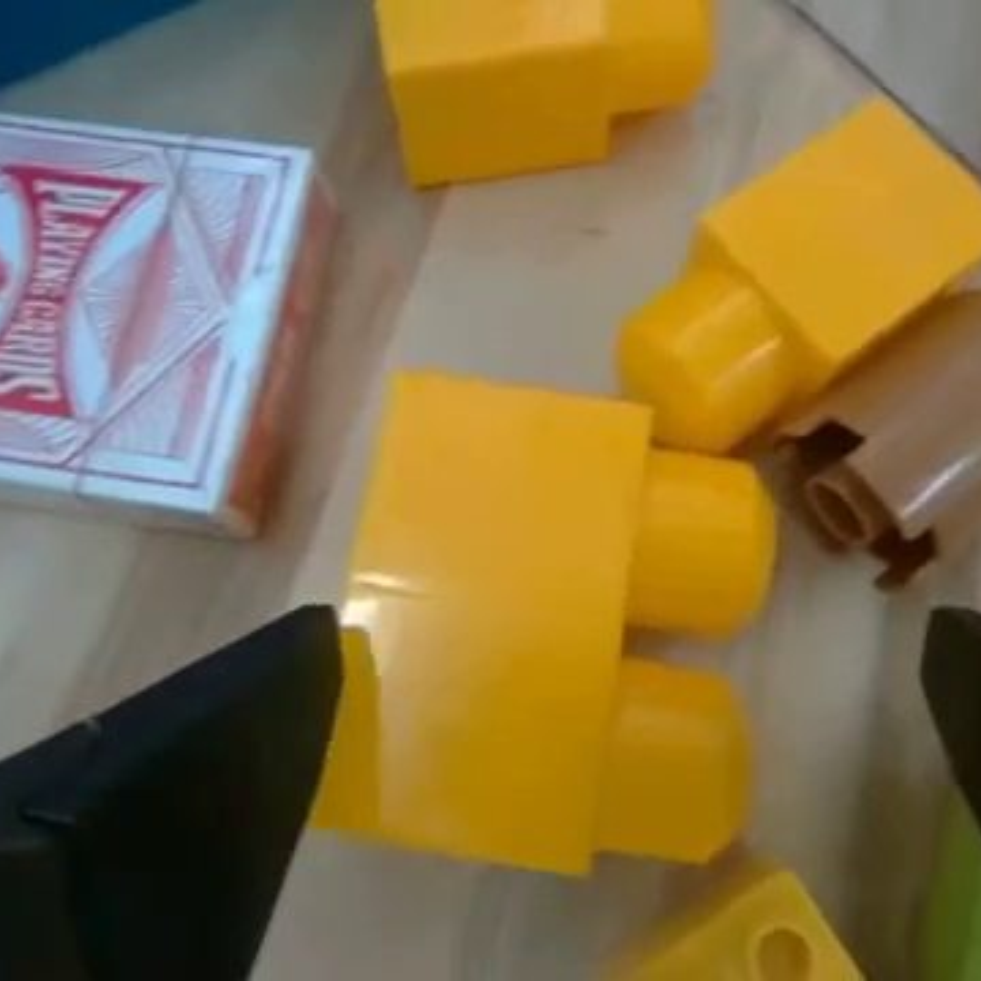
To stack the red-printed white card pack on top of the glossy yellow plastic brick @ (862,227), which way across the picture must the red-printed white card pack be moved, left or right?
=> right
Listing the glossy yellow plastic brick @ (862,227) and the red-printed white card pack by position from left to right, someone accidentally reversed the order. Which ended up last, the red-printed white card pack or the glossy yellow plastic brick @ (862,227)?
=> the red-printed white card pack
